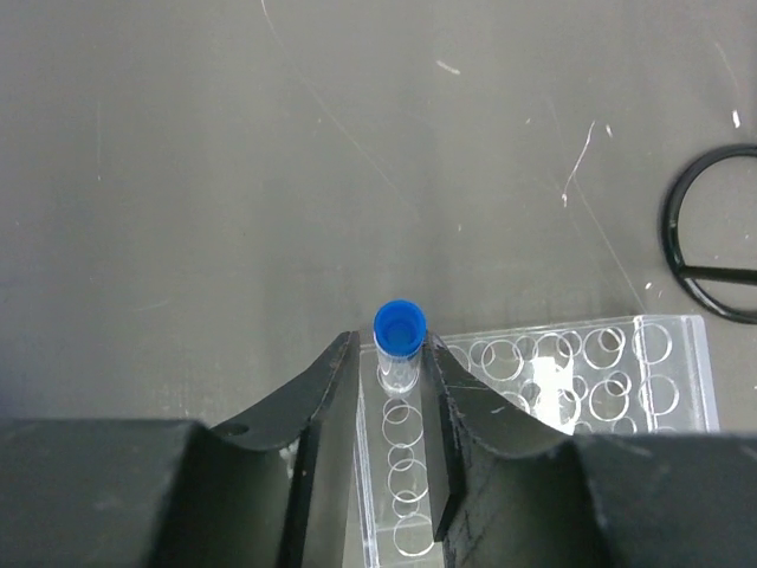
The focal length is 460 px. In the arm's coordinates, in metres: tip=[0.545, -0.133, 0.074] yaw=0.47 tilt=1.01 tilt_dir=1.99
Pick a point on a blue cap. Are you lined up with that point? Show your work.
Blue cap: pixel (400, 320)
Going straight down, the gripper lands at: (387, 344)
Offset right in the image: about 0.001 m
Offset up in the image: about 0.006 m
Image right, in the arm's axes = (cos(yaw), sin(yaw)) = (cos(0.47), sin(0.47)) = (0.892, 0.453)
Image up, in the arm's axes = (-sin(yaw), cos(yaw)) = (-0.453, 0.892)
Move = offset right * image right + offset up * image up = 0.001 * (0.892, 0.453) + 0.006 * (-0.453, 0.892) = (-0.002, 0.006) m
Target = tip + move = (0.545, -0.133) + (-0.002, 0.006) = (0.543, -0.127) m
Distance to move = sqrt((-0.002)^2 + 0.006^2) = 0.006 m
Lined up (within 0.02 m)? 0.006 < 0.02, so yes
